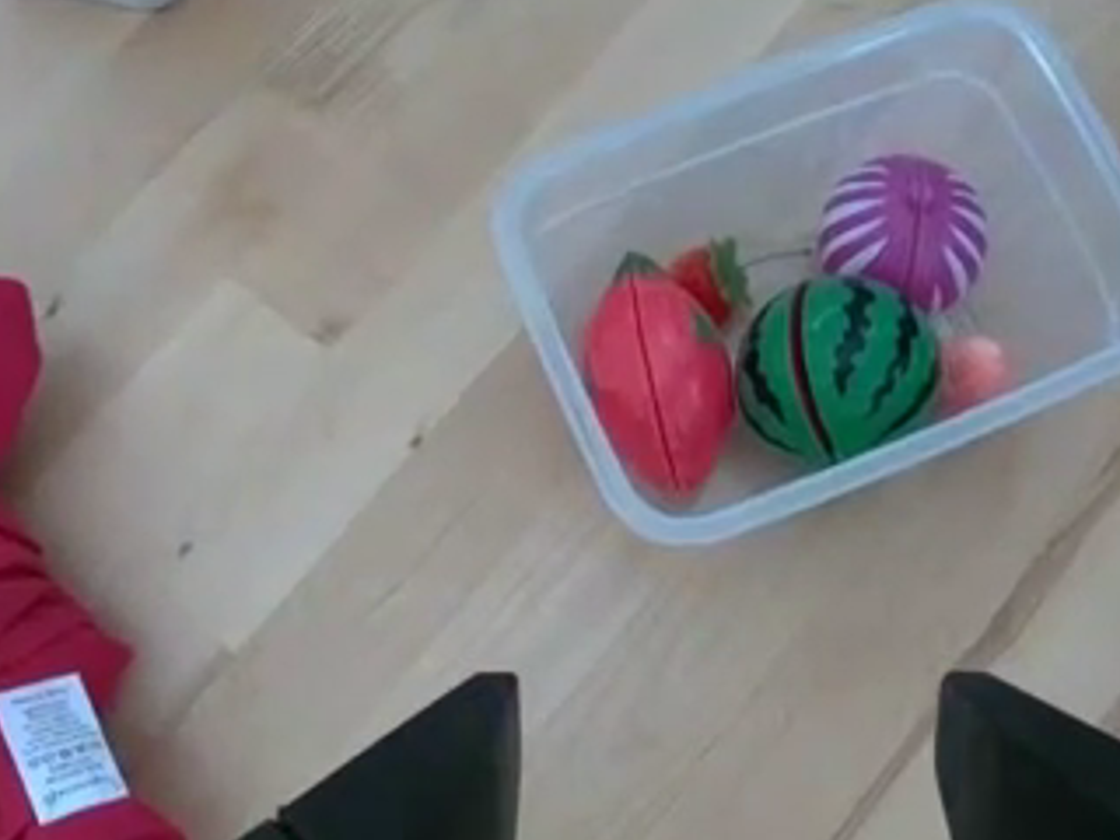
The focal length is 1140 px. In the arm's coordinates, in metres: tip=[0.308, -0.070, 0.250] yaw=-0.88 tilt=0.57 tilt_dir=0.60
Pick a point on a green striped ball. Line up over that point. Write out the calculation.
Green striped ball: pixel (834, 365)
Going straight down, the gripper lands at: (625, 770)
Gap right in the image ≈ 0.058 m
Gap up in the image ≈ 0.114 m
Image right, in the arm's axes = (cos(yaw), sin(yaw)) = (cos(-0.88), sin(-0.88)) = (0.637, -0.771)
Image up, in the arm's axes = (-sin(yaw), cos(yaw)) = (0.771, 0.637)
Move = gap right · image right + gap up · image up = 0.058 · (0.637, -0.771) + 0.114 · (0.771, 0.637) = (0.125, 0.028) m
Target = tip + move = (0.308, -0.070) + (0.125, 0.028) = (0.433, -0.042) m
Distance to move = √(0.125² + 0.028²) = 0.128 m
Lined up before the move (within 0.02 m)? 0.128 ≥ 0.02, so no
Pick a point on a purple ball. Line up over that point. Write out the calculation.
Purple ball: pixel (904, 229)
Going straight down, the gripper lands at: (625, 770)
Gap right in the image ≈ 0.087 m
Gap up in the image ≈ 0.167 m
Image right, in the arm's axes = (cos(yaw), sin(yaw)) = (cos(-0.88), sin(-0.88)) = (0.637, -0.771)
Image up, in the arm's axes = (-sin(yaw), cos(yaw)) = (0.771, 0.637)
Move = gap right · image right + gap up · image up = 0.087 · (0.637, -0.771) + 0.167 · (0.771, 0.637) = (0.184, 0.039) m
Target = tip + move = (0.308, -0.070) + (0.184, 0.039) = (0.492, -0.031) m
Distance to move = √(0.184² + 0.039²) = 0.188 m
Lined up before the move (within 0.02 m)? 0.188 ≥ 0.02, so no
